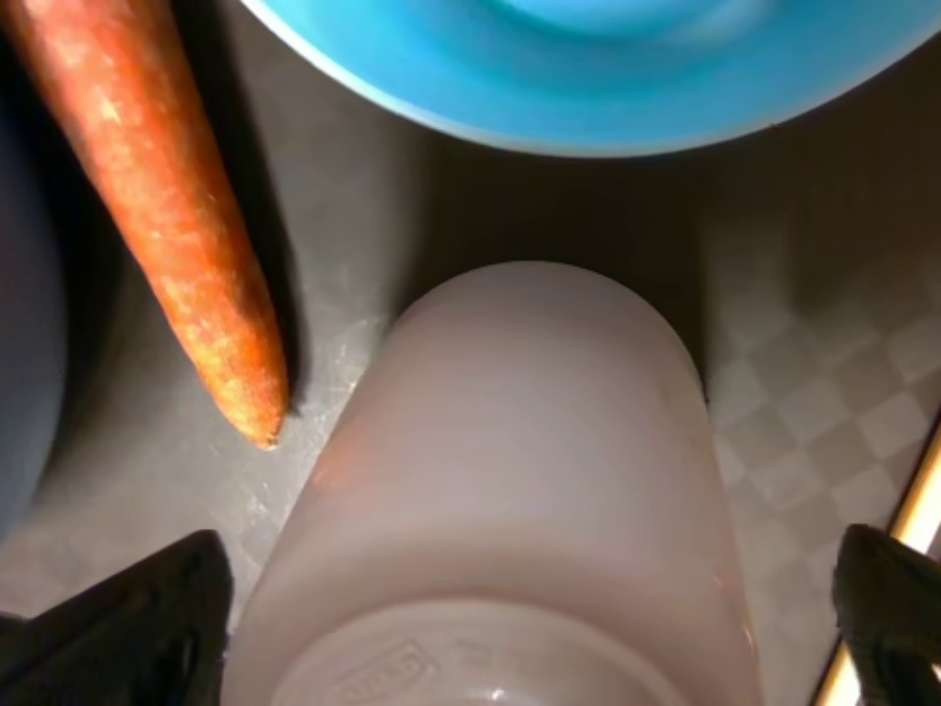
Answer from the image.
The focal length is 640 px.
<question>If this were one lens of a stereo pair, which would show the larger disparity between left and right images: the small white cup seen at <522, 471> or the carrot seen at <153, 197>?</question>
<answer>The small white cup.</answer>
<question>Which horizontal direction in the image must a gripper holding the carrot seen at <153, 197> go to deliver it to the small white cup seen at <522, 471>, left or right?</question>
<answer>Right.</answer>
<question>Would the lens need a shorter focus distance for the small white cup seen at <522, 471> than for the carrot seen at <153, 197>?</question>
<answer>Yes.</answer>
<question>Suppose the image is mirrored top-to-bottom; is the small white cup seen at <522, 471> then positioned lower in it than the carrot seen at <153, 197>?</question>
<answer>No.</answer>
